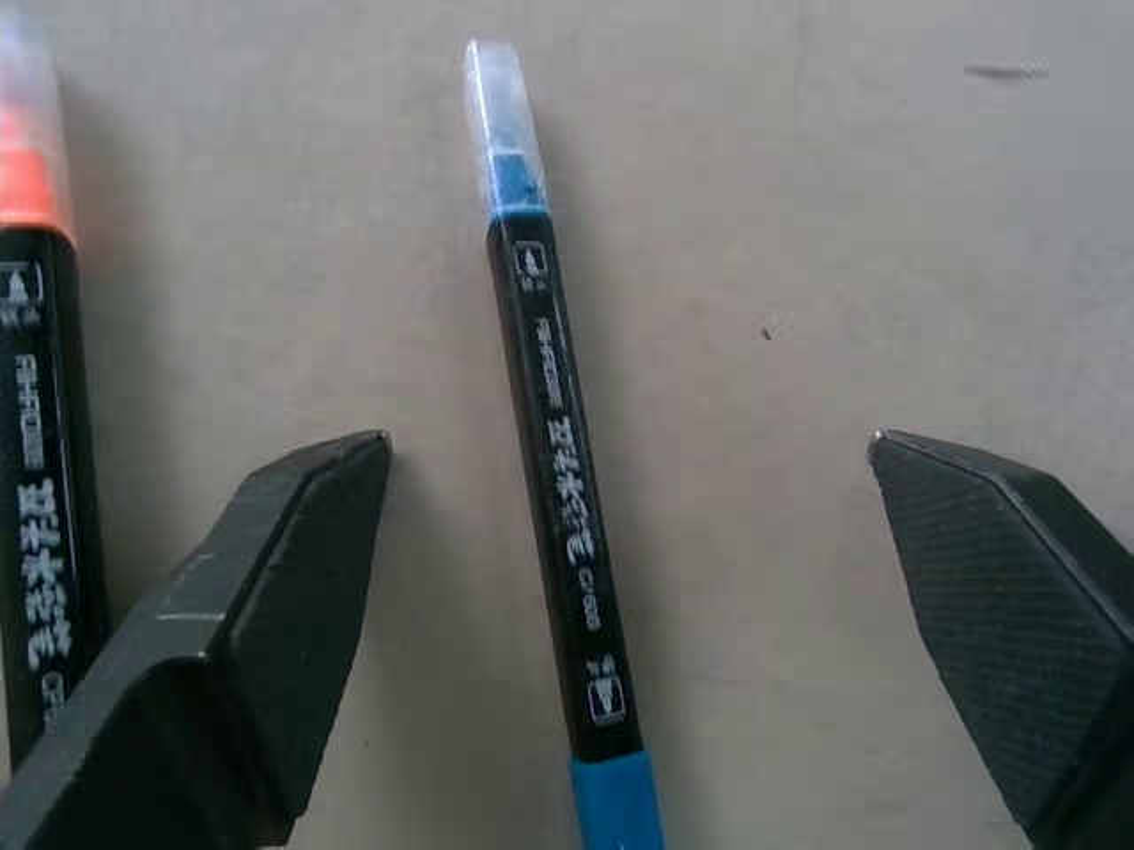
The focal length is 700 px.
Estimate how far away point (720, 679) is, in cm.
10.8
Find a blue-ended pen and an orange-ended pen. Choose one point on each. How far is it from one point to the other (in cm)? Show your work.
Blue-ended pen: pixel (562, 516), depth: about 10.1 cm
Orange-ended pen: pixel (38, 445), depth: about 8.8 cm
Difference across the image: about 6.8 cm
Depth difference = 10.1 - 8.8 = 1.3 cm
Distance = sqrt(difference across the image^2 + depth difference^2) = sqrt(6.8^2 + 1.3^2) = 6.9 cm
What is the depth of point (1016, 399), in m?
0.135
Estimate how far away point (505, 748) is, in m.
0.098
